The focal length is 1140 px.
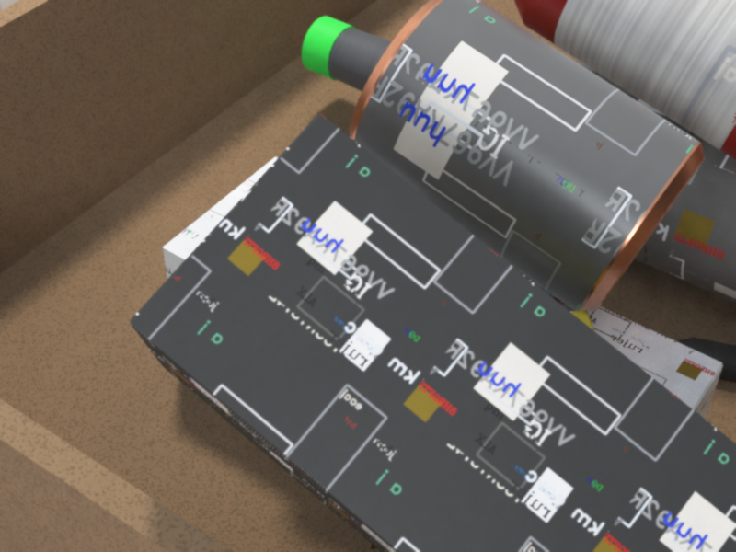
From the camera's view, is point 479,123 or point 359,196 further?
point 479,123

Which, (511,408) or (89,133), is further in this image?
(89,133)

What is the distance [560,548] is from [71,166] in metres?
0.353

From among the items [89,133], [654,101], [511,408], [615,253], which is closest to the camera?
[511,408]

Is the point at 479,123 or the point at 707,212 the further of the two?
the point at 707,212

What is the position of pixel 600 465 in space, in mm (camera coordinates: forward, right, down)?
(278, 56, 46)

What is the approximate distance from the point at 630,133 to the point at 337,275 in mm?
144

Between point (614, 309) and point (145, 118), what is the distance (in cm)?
25.1

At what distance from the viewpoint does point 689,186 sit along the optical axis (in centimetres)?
49.2

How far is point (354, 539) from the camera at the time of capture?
435 millimetres

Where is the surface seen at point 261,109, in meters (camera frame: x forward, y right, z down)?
(0.637, -0.059, -0.093)

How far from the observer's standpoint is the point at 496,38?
1.302ft

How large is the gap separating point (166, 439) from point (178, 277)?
0.198 metres

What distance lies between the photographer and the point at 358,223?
0.291 meters

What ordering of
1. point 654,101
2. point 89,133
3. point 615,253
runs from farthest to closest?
1. point 89,133
2. point 654,101
3. point 615,253

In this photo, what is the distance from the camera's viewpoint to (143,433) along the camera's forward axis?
47.0cm

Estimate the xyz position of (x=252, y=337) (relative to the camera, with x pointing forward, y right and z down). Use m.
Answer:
(0.282, -0.028, 0.015)

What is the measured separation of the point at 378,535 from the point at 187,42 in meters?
0.368

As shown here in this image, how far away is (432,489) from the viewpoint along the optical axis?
10.83 inches

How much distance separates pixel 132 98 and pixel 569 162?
0.265m

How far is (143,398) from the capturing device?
484 millimetres

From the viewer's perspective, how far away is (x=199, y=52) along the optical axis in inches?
23.40

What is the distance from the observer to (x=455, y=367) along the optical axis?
283 mm
